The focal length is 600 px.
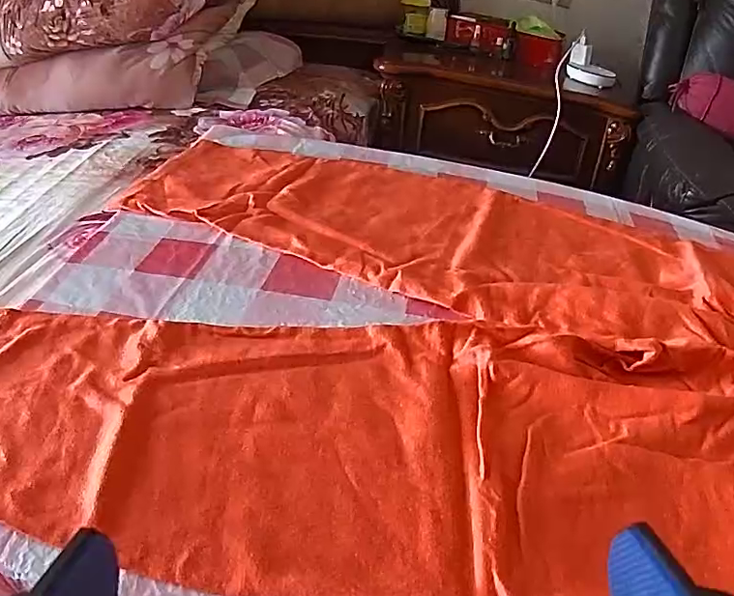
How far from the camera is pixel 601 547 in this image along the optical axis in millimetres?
293

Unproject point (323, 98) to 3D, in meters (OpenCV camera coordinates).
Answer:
(-0.097, -0.456, 1.304)

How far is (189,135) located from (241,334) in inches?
30.44

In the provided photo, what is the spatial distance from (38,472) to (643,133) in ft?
3.958

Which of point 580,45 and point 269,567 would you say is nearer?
point 269,567

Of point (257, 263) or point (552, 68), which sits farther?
point (552, 68)

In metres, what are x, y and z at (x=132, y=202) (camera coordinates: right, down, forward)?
(-0.237, -0.102, 0.573)

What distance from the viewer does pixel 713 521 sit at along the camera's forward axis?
1.002 ft

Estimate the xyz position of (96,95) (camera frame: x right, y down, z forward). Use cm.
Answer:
(-57.6, -45.1, 114.6)

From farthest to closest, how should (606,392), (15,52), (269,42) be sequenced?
(269,42) → (15,52) → (606,392)

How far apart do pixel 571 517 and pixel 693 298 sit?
0.296 metres

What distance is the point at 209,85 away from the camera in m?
1.261

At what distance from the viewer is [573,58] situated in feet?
4.221

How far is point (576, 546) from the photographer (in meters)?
0.293

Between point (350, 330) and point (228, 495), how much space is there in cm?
15.3

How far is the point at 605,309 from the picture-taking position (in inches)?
17.80

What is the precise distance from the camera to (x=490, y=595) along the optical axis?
265 millimetres

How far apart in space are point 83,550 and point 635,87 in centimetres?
160.8

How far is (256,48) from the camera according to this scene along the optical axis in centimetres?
141.6

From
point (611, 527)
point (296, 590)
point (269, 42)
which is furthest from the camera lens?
point (269, 42)

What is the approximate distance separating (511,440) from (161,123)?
1.031 meters

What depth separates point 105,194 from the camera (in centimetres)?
85.4

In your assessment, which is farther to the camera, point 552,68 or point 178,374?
point 552,68
